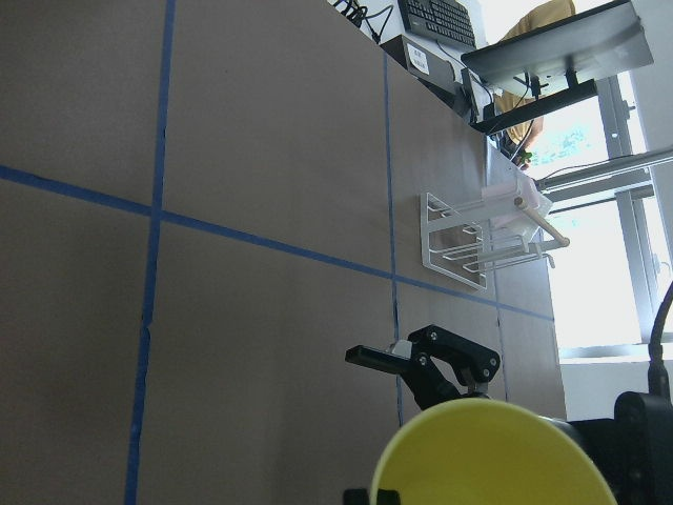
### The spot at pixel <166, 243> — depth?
0.445 m.

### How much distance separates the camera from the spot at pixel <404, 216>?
0.792 m.

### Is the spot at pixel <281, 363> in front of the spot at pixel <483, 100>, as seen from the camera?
Yes.

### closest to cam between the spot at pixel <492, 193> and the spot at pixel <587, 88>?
The spot at pixel <492, 193>.

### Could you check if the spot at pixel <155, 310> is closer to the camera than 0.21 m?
No.

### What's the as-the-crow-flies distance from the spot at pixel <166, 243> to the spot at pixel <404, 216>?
0.440 m.

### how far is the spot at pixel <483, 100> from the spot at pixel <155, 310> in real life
1.287 m.

